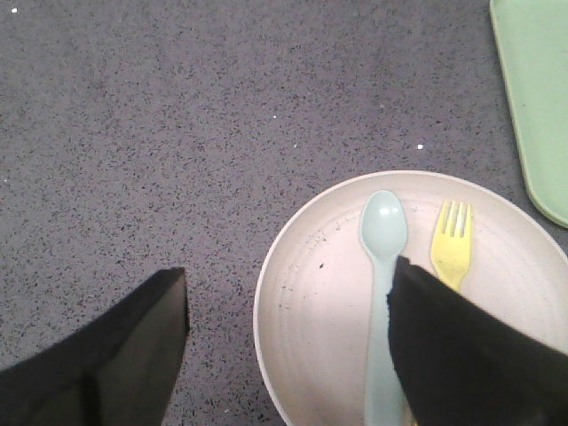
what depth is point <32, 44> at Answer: Somewhere near 470 mm.
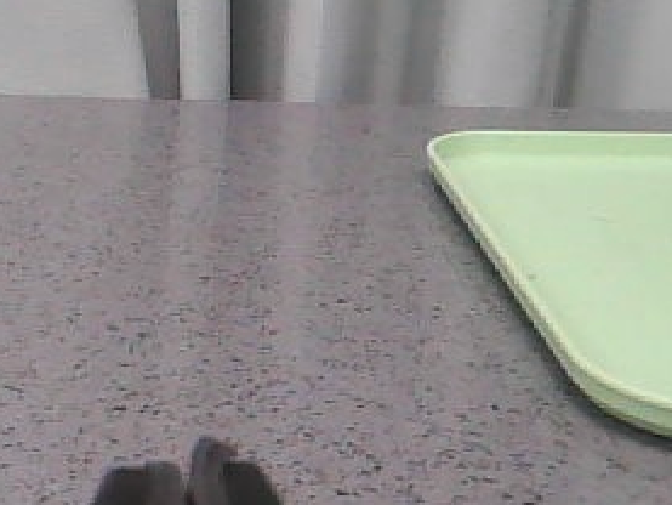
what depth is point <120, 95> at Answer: Somewhere near 642 mm.
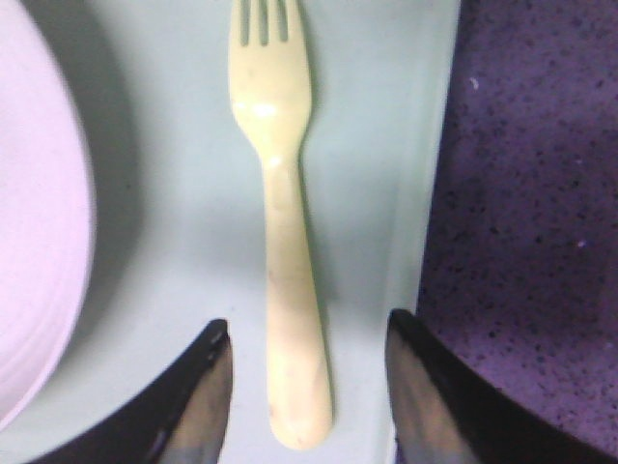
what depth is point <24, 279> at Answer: Somewhere near 165 mm.
